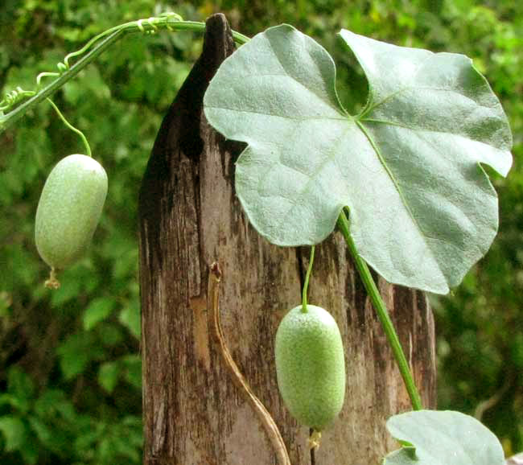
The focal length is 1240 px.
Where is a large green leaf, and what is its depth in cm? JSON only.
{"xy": [365, 153], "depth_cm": 28.1}
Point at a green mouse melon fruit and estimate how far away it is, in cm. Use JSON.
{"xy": [310, 366], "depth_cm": 27.4}
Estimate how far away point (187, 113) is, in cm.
31.2
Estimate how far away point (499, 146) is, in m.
0.291
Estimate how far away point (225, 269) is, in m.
0.306
